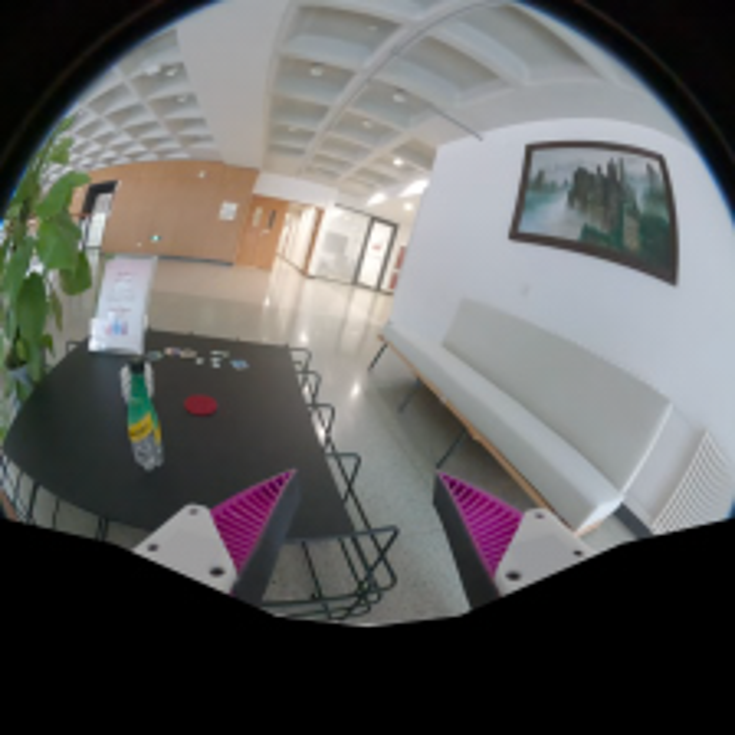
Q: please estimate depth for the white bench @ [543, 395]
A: ~4.9ft
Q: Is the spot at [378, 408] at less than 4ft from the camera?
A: No
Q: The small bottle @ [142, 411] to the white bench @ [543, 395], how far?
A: ~6.0ft
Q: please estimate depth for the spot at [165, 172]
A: ~15.2ft
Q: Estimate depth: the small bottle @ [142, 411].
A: ~1.1ft
